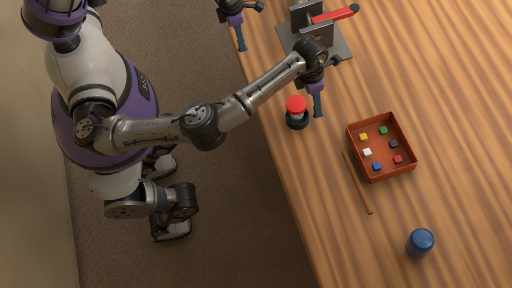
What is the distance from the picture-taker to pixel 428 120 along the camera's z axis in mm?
1606

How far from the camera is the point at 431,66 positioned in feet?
5.567

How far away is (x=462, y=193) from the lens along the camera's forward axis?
4.866 feet

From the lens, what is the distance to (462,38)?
1.733 metres

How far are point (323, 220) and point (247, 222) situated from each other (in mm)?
857

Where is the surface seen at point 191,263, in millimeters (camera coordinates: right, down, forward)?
(-297, 550, 2249)

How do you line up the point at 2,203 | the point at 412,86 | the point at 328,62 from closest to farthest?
the point at 328,62 < the point at 412,86 < the point at 2,203

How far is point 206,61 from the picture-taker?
2759 millimetres

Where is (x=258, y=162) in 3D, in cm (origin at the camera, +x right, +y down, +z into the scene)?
(1.2, 9.2, 243.9)

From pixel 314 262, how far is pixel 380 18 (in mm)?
942

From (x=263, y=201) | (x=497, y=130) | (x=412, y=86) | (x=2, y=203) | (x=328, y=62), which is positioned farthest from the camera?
(x=263, y=201)

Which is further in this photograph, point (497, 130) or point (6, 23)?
point (6, 23)

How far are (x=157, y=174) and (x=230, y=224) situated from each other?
446 mm

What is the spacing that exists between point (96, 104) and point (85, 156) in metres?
0.292

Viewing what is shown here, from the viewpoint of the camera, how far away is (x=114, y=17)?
2.992 meters

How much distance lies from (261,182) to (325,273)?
99.8 cm

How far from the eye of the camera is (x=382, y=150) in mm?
1573

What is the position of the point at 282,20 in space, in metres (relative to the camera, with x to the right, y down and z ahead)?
(0.101, -0.471, 1.866)

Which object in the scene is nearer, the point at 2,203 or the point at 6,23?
the point at 2,203

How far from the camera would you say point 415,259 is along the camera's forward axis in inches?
55.61

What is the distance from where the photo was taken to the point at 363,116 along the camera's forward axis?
1.640 m

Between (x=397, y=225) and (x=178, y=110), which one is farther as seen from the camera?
(x=178, y=110)

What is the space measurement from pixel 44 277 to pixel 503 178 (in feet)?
5.647
